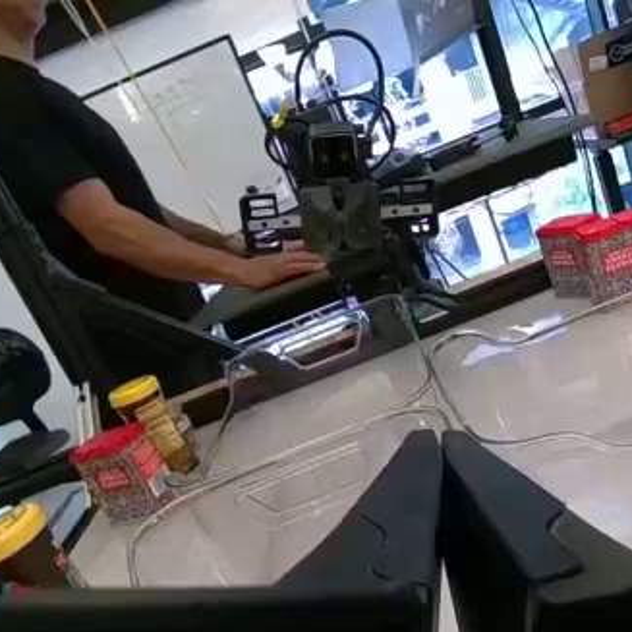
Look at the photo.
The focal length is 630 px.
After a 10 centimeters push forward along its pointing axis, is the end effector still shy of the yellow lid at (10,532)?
Yes
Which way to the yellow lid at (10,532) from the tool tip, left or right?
Left
